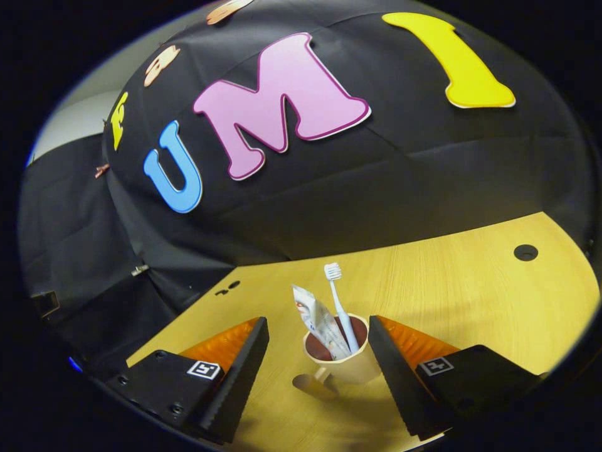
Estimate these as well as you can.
Q1. Tell me the distance between the camera and the point at (388, 342).
A1. 9.2 cm.

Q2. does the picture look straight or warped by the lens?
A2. warped, like a fisheye view

Q3. Compared with the beige handled cup at (345, 368), is the white toothbrush at (345, 323) closer to the camera?
A3. No.

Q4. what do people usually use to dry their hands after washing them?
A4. a towel

Q5. farther from camera: the point at (360, 208) or the point at (317, 103)?
A5. The point at (360, 208).

Q6. Which is nearest the camera out of the point at (213, 126) and the point at (256, 358)?
A6. The point at (256, 358).

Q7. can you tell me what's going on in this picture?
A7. a gripper is reaching toward a cup holding a toothbrush and a tube-like packet on a wooden table, with big colorful letters on black fabric behind it.

